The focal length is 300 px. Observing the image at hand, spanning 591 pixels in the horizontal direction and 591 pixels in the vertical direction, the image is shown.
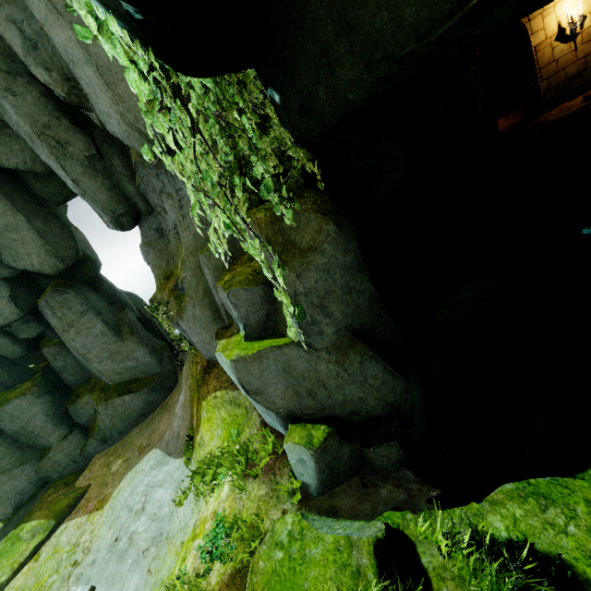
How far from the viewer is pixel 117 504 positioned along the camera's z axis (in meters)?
9.42

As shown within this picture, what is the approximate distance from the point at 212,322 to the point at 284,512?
4539 millimetres

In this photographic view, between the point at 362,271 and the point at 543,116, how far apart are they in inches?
441

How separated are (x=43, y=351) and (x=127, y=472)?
25.5 ft

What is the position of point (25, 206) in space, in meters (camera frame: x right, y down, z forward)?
(-10.35, -3.41, 11.32)

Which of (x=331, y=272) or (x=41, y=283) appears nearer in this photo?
(x=331, y=272)

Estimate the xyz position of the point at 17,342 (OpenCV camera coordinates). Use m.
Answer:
(-12.95, 2.17, 13.74)

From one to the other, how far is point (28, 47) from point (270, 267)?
7.15m

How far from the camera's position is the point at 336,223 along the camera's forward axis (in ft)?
15.3

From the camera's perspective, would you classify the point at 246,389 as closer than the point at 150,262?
Yes

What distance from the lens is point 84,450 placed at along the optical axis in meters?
12.9

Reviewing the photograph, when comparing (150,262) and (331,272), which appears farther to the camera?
(150,262)

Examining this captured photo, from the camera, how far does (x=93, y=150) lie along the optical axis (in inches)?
321

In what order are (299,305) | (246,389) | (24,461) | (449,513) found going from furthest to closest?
1. (24,461)
2. (246,389)
3. (449,513)
4. (299,305)

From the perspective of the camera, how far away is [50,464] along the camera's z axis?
1285cm

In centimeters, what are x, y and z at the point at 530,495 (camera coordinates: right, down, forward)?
(316, 269, 398)

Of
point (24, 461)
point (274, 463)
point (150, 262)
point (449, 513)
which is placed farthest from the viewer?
point (24, 461)

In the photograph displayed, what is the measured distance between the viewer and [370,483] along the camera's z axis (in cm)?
529

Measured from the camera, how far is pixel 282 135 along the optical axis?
15.6ft

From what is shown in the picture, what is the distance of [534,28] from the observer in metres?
9.65

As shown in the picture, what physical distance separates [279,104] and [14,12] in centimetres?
701

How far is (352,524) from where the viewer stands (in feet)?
14.8

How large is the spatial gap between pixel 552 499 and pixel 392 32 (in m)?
5.41
